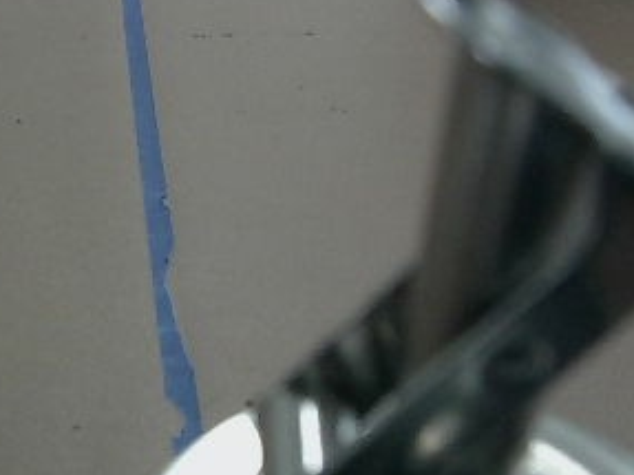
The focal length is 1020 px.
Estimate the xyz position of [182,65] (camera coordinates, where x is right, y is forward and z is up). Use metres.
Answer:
(-0.067, 0.508, 0.085)

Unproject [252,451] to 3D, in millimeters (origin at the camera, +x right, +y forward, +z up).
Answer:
(-10, 162, -34)

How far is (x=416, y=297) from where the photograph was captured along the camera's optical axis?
0.478ft

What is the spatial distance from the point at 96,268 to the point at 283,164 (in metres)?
0.106

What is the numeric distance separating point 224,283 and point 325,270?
4.0 cm

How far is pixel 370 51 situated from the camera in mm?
538

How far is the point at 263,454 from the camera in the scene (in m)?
0.147

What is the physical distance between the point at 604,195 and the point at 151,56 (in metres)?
0.409

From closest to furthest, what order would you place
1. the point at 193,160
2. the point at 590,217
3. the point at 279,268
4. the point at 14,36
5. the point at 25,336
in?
1. the point at 590,217
2. the point at 25,336
3. the point at 279,268
4. the point at 193,160
5. the point at 14,36

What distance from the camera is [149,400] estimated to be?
1.044 feet

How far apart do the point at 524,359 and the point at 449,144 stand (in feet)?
0.102

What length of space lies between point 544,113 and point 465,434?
4.2 centimetres

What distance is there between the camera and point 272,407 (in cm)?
14.7

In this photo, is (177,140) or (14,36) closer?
(177,140)

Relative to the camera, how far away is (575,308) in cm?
13.3

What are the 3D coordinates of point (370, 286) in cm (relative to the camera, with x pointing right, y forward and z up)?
(1.9, 37.9, -1.8)

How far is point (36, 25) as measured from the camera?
52.8cm

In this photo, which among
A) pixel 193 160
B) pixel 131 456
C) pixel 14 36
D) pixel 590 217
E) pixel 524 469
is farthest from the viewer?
pixel 14 36

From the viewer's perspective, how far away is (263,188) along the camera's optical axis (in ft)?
1.394

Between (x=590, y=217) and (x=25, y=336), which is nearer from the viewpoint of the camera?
(x=590, y=217)

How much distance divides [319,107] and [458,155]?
1.146ft

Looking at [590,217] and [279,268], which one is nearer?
[590,217]

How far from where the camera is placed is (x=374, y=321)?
14.6cm
